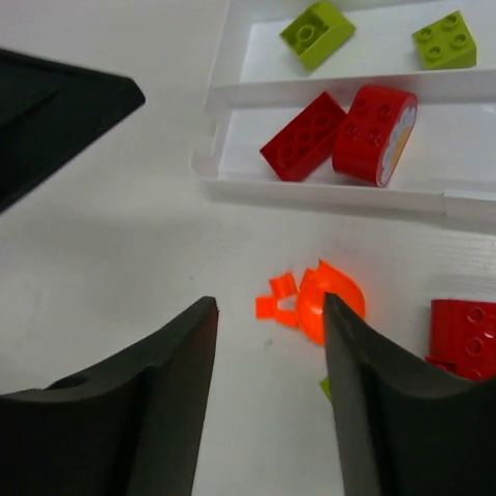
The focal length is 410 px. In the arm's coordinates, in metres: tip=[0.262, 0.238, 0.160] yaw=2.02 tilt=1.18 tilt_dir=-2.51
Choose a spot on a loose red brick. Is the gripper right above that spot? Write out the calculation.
Loose red brick: at (491, 333)
Going straight down, the gripper lands at: (359, 329)
Gap right in the image: about 0.077 m
Gap up in the image: about -0.007 m
Image right, in the arm's axes = (cos(yaw), sin(yaw)) = (cos(2.02), sin(2.02)) = (-0.434, 0.901)
Image up, in the arm's axes = (-sin(yaw), cos(yaw)) = (-0.901, -0.434)
Move = gap right * image right + gap up * image up = 0.077 * (-0.434, 0.901) + (-0.007) * (-0.901, -0.434) = (-0.027, 0.072) m
Target = tip + move = (0.262, 0.238) + (-0.027, 0.072) = (0.235, 0.310) m
Length of the move = sqrt((-0.027)^2 + 0.072^2) = 0.077 m
Lined up (within 0.02 m)? 0.077 >= 0.02, so no
